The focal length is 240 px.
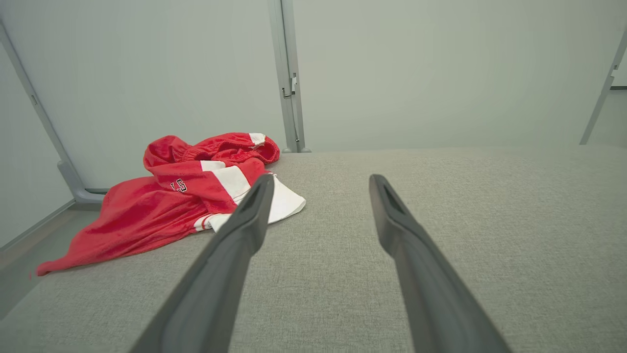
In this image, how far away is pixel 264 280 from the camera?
23.8 cm

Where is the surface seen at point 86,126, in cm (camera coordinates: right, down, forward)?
(-82.8, -16.0, 84.0)

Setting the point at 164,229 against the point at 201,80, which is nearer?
the point at 164,229

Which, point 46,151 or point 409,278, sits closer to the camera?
point 409,278

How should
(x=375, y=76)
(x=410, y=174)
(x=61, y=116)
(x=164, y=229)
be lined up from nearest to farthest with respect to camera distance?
(x=164, y=229)
(x=410, y=174)
(x=375, y=76)
(x=61, y=116)

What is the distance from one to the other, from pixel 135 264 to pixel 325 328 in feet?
0.75

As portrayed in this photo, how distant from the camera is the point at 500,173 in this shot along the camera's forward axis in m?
0.37

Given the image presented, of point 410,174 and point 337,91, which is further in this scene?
point 337,91

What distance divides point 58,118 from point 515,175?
4.445ft

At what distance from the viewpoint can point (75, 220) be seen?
912 mm

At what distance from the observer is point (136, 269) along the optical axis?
0.866ft

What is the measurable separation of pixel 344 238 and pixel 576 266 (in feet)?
0.75

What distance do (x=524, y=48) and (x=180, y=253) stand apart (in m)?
0.92

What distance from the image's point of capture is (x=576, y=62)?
2.026ft

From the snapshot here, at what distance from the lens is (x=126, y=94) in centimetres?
77.2

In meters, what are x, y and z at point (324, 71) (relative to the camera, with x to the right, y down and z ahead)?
(0.034, -0.292, 0.705)

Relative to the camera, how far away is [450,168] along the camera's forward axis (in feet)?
1.29

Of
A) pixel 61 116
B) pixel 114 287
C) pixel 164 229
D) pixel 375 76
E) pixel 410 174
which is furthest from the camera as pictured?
pixel 61 116

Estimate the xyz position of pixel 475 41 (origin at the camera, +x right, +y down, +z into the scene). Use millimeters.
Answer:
(439, -348, 628)

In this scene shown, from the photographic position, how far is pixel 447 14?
1.988 feet

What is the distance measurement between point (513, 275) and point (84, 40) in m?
1.14

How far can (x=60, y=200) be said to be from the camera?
87.7 centimetres

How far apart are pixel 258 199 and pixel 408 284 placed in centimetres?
5.6
